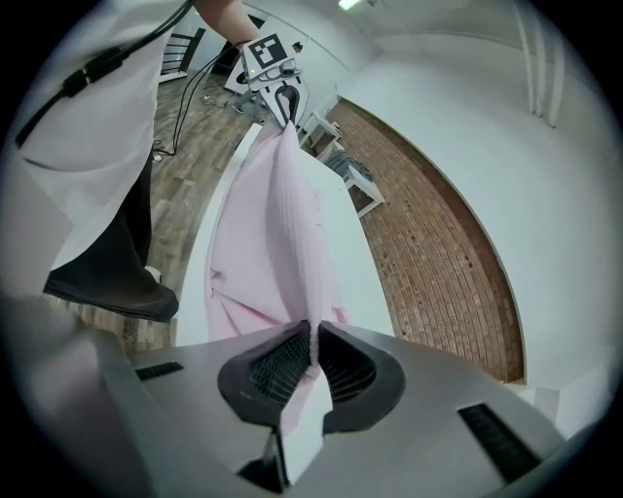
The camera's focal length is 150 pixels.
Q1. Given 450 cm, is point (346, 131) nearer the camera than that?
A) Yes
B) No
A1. A

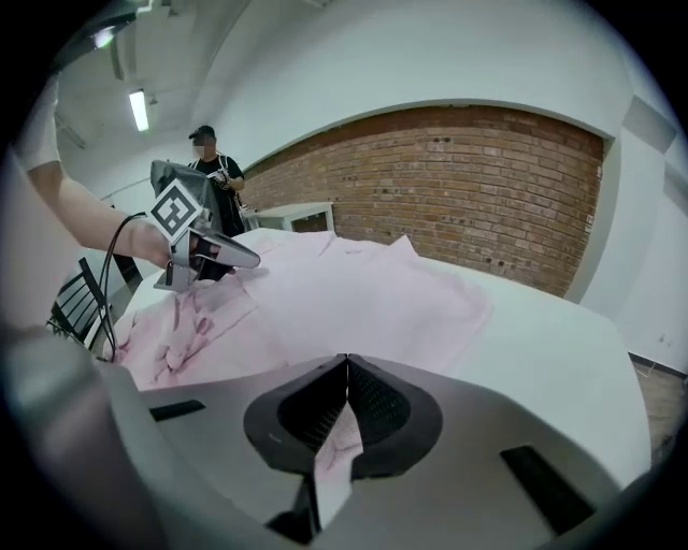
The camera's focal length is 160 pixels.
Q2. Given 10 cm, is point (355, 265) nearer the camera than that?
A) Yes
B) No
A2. B

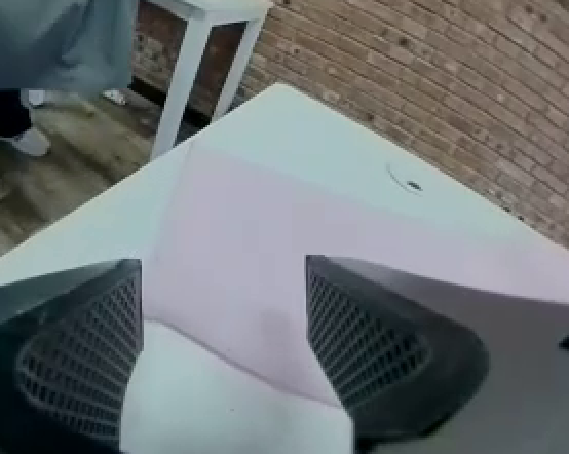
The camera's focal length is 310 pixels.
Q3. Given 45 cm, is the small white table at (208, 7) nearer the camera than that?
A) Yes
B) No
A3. B

